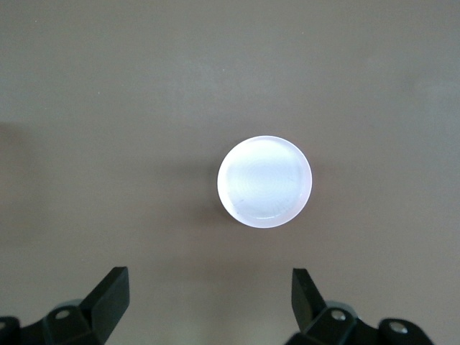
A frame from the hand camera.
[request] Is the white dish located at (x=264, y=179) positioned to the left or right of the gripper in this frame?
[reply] Right, that's it.
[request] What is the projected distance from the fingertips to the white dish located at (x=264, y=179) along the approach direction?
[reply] 398 mm more.
